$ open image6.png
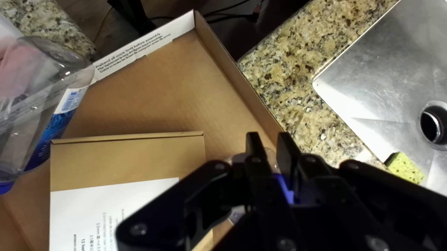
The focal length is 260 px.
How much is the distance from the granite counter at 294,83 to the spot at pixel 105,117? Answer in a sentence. The segment joining the granite counter at 294,83 and the spot at pixel 105,117 has a length of 26.5 cm.
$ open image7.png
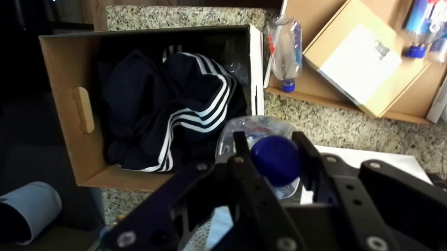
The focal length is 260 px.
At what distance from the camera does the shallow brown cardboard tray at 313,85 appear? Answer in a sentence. The shallow brown cardboard tray at 313,85 lies at roughly 64.4 cm from the camera.
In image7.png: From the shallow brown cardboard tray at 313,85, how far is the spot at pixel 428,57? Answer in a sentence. Measured in 3D, the distance from the shallow brown cardboard tray at 313,85 to the spot at pixel 428,57 is 25.2 cm.
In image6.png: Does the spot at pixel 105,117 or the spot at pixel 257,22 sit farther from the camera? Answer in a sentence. Of the two, the spot at pixel 105,117 and the spot at pixel 257,22, the farther is the spot at pixel 257,22.
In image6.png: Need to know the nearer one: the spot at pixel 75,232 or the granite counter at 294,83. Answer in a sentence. Of the two, the spot at pixel 75,232 and the granite counter at 294,83, the one nearest the camera is the spot at pixel 75,232.
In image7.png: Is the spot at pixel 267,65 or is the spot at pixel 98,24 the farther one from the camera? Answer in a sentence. In terms of distance to the camera, between the spot at pixel 267,65 and the spot at pixel 98,24 the larger belongs to the spot at pixel 98,24.
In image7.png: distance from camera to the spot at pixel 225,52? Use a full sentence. The distance between the camera and the spot at pixel 225,52 comes out to 56.1 cm.
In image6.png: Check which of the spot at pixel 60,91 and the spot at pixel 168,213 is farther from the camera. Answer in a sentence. Given the spot at pixel 60,91 and the spot at pixel 168,213, the farther one from the lens is the spot at pixel 60,91.
